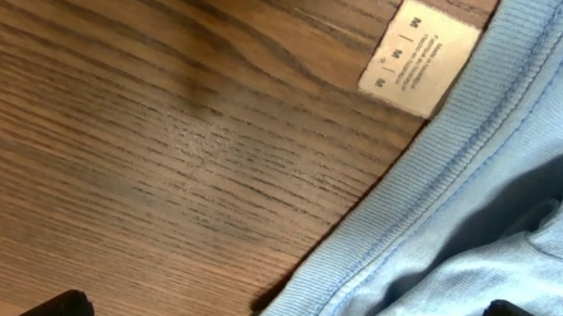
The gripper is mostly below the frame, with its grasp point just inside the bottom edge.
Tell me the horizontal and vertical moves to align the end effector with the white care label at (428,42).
right: 1.5 in / up: 2.2 in
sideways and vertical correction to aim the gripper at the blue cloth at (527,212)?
right: 3.1 in / up: 0.0 in
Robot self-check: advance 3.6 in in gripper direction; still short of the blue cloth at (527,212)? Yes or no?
no
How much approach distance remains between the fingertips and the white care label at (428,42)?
1.5 in
